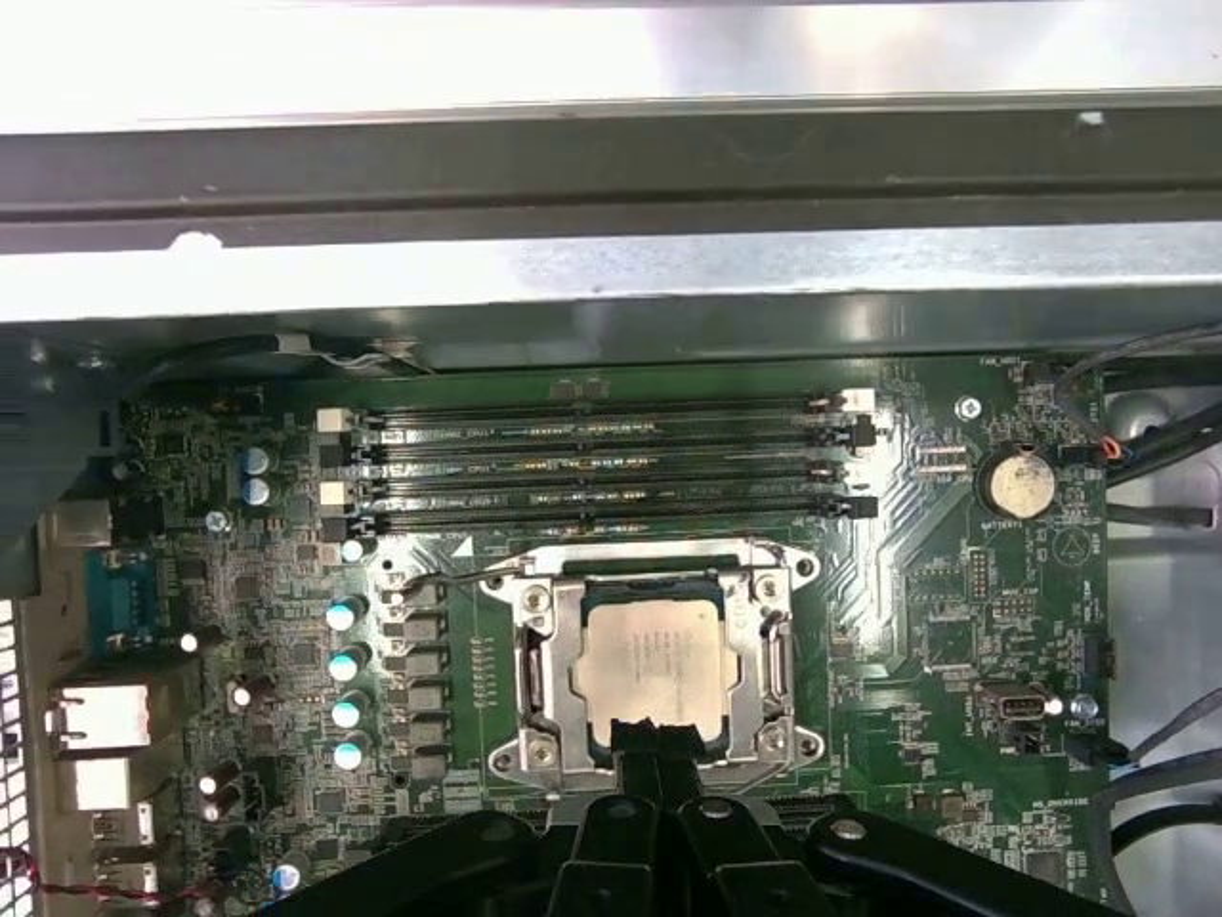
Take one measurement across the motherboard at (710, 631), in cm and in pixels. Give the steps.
Actual span ≈ 30.9 cm
Edge pixels: (89, 643), (1105, 625)
Span in the image = √((1105 − 89)² + (643 − 625)²) = 1016 px
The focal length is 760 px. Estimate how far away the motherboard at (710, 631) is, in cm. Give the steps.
Depth = focal length × actual span / span in the image = 760 × 30.9 / 1016 = 23.1 cm
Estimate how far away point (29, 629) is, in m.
0.195
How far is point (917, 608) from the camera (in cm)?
23.6
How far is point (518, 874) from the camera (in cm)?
10.5
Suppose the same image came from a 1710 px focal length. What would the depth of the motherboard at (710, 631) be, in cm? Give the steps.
Depth = focal length × actual span / span in the image = 1710 × 30.9 / 1016 = 52.0 cm
